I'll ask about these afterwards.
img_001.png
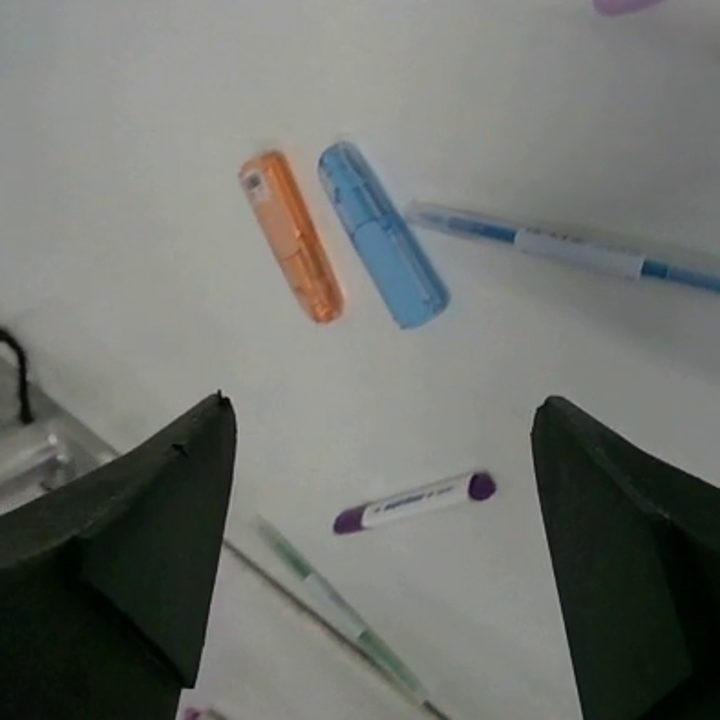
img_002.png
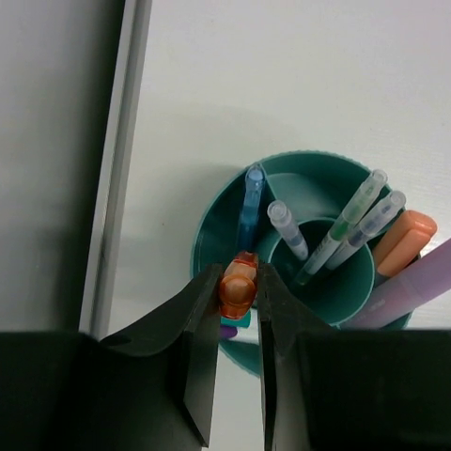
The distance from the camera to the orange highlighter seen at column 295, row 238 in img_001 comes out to 13.3 in.
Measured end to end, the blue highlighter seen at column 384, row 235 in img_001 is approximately 3.3 in.
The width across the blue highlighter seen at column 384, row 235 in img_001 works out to 1.0 in.
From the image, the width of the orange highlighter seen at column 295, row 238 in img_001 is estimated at 1.0 in.
